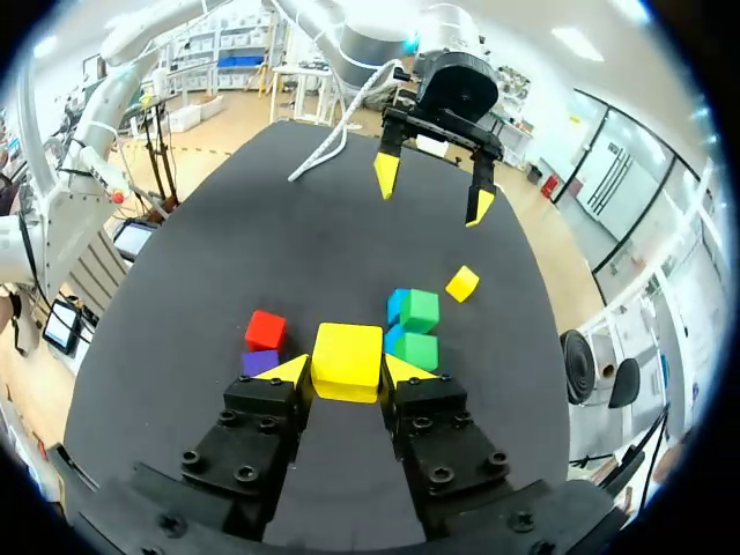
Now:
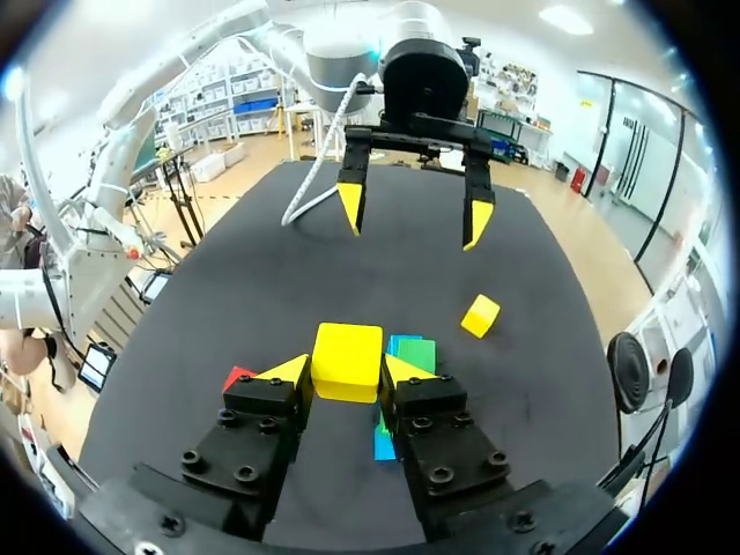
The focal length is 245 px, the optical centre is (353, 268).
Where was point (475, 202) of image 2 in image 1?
[482, 191]
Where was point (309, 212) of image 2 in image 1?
[309, 172]
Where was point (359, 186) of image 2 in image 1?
[396, 159]
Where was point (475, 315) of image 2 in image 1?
[459, 281]
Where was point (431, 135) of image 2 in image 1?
[454, 130]
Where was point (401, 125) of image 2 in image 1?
[431, 116]
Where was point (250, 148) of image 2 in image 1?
[227, 103]
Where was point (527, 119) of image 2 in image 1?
[511, 119]
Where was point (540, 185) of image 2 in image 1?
[511, 182]
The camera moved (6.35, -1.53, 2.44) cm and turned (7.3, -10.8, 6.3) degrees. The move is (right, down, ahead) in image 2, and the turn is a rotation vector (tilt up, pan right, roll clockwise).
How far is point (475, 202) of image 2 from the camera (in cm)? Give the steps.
Same point in image 1: (482, 191)
Lens distortion: too large to triangulate
Depth by eye ≈ 16.9 cm
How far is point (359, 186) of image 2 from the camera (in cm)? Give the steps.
Same point in image 1: (396, 159)
Lens distortion: too large to triangulate
Depth by eye ≈ 18.0 cm
